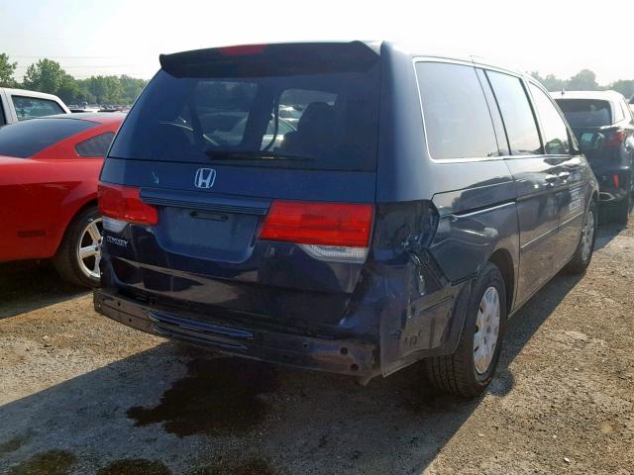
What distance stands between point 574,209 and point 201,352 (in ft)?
10.3

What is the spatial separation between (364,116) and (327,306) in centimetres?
83

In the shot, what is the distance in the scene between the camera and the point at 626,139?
822 cm

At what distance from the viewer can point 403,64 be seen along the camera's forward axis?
279cm

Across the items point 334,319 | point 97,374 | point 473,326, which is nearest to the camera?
point 334,319

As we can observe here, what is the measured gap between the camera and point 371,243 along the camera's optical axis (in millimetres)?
2535

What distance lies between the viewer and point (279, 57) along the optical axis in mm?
2912

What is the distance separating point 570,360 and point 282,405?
1.96 meters

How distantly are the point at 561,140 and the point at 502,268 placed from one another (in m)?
1.81

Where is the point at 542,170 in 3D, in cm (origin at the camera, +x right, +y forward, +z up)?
(150, 411, 44)

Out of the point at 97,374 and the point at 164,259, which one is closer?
the point at 164,259

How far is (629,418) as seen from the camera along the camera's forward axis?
333cm

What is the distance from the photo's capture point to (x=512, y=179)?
11.7ft

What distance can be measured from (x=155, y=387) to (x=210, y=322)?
3.31 ft

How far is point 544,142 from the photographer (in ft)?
14.7

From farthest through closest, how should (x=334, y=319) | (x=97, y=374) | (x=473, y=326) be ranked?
1. (x=97, y=374)
2. (x=473, y=326)
3. (x=334, y=319)

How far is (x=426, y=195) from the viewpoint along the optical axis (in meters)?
2.68

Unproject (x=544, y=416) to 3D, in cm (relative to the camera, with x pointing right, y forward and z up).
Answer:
(122, 333, -96)

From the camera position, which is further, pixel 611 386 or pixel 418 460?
pixel 611 386

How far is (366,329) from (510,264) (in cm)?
151

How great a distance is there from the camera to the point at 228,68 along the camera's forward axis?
311 cm

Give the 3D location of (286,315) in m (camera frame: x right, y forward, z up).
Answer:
(-0.13, 2.69, -0.34)

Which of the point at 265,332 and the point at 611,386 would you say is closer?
the point at 265,332
